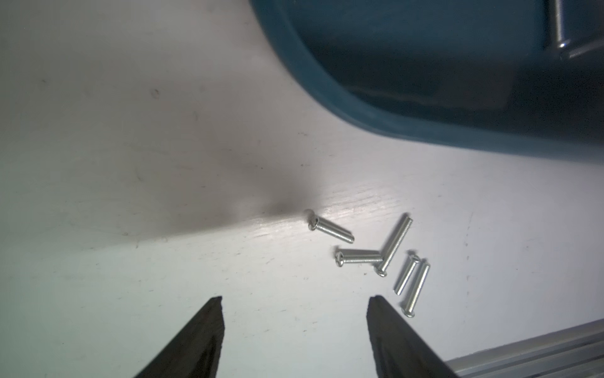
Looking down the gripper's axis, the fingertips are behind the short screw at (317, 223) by 1.9 in.
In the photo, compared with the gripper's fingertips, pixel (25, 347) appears lower.
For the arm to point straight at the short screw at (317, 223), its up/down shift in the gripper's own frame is 0.3 in up.
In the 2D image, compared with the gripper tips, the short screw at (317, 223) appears higher.
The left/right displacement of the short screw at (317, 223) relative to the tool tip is 0.5 in right.
